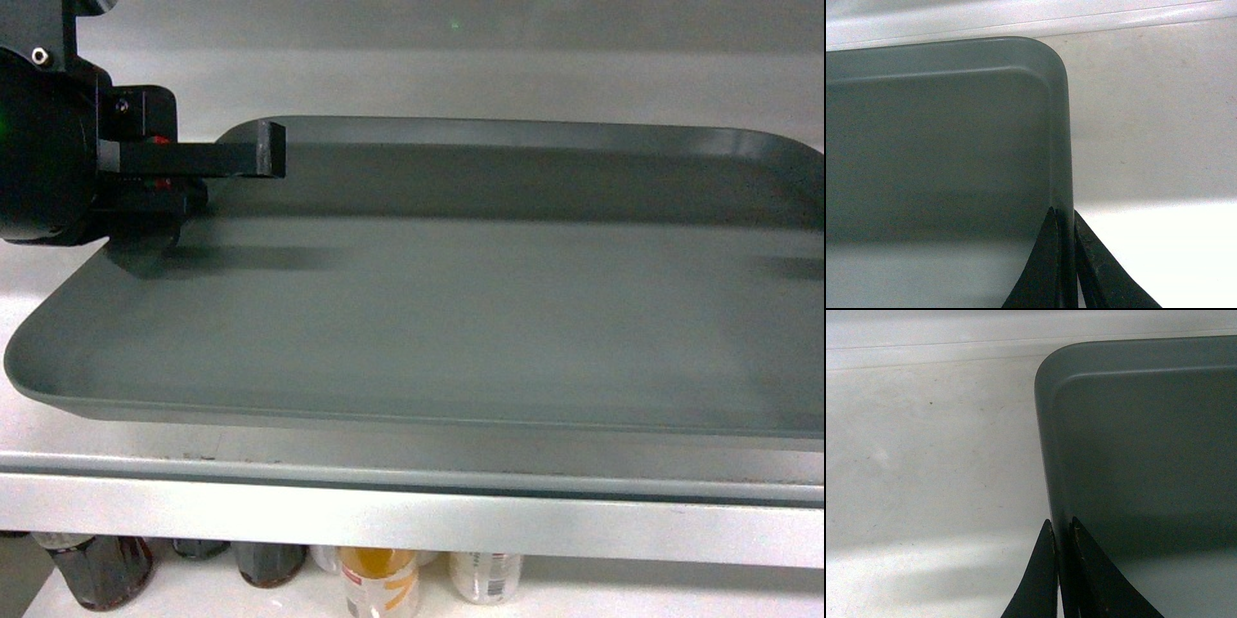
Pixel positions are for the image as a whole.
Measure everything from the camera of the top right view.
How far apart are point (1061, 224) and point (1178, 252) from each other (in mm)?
122

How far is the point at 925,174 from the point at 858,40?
0.28 meters

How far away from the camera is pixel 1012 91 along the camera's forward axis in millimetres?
149

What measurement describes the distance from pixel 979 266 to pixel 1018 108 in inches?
3.29

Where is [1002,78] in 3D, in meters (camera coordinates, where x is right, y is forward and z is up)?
(-0.020, 0.153, 0.048)

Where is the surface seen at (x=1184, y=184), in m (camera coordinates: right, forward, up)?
(0.111, 0.191, -0.020)

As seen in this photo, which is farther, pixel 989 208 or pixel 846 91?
pixel 846 91

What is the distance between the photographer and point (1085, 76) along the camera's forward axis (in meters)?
0.26

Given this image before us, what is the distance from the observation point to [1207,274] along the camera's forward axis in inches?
6.17

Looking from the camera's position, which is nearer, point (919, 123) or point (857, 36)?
point (919, 123)

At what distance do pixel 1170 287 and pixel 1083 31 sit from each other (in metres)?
0.27

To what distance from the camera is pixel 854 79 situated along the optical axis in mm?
148

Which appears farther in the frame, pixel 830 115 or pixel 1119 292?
pixel 830 115

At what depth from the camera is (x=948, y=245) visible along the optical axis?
10.5 cm

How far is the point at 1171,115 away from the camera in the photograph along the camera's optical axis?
0.22 metres

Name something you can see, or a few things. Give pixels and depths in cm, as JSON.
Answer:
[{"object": "tray", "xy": [935, 141], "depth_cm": 13.4}]

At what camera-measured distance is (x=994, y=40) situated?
5.21 inches

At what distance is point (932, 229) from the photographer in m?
0.11
